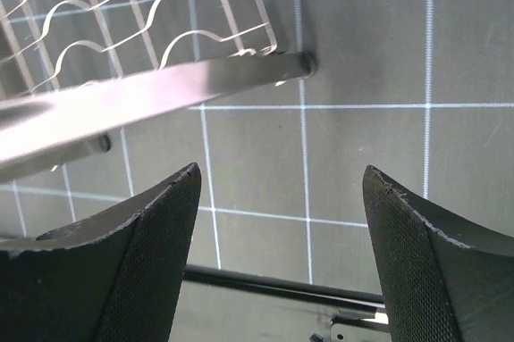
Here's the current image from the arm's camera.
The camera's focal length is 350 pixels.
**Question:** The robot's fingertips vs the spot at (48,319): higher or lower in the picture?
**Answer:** higher

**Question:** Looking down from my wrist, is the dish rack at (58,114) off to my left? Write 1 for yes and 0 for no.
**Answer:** 1

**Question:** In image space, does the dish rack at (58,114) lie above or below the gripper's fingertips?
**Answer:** above

